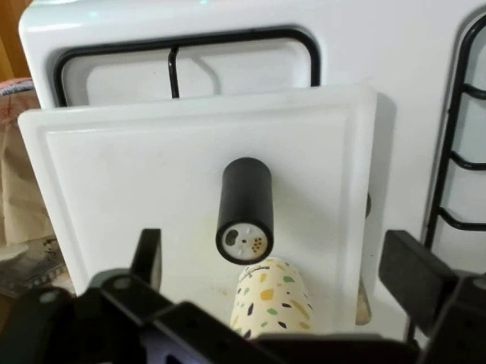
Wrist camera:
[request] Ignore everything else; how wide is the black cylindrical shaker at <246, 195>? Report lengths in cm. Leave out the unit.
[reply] 3.6
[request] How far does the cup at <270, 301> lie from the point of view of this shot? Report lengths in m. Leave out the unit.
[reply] 0.318
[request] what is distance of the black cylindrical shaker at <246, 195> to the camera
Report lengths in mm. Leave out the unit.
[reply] 281
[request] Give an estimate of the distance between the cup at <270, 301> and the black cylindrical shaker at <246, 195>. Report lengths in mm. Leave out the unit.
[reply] 93
